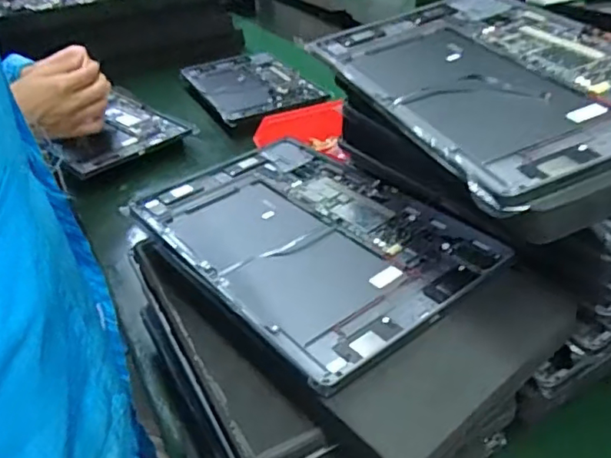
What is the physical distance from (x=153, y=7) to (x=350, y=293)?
0.794 metres

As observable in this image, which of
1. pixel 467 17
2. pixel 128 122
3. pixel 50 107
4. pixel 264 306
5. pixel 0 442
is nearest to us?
pixel 0 442

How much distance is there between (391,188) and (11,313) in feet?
0.941

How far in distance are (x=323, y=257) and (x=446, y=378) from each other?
124 mm

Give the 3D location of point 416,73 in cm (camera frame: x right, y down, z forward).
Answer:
(7.6, -10.6, 38.9)

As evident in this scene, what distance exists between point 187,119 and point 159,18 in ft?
0.889

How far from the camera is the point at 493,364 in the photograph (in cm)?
30.6

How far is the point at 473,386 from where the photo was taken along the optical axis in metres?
0.297

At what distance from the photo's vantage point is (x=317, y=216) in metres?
0.431

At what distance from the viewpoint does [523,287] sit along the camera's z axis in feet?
1.135

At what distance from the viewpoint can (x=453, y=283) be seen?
35.5 cm

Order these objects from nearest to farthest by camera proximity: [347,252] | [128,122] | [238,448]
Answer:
[238,448], [347,252], [128,122]

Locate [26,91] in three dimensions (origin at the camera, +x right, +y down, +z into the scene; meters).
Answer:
(-0.321, -0.159, 0.655)

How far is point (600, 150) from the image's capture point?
28.7cm

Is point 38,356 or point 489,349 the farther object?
point 489,349

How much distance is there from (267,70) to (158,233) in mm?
563

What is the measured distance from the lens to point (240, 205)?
1.484 ft

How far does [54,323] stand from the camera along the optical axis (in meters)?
0.282

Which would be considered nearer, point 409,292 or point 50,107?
point 409,292

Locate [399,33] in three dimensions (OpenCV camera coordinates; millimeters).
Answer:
(74, -154, 449)

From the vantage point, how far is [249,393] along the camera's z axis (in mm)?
337

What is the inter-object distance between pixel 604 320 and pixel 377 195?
7.01 inches

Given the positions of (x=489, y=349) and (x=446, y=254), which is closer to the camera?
(x=489, y=349)
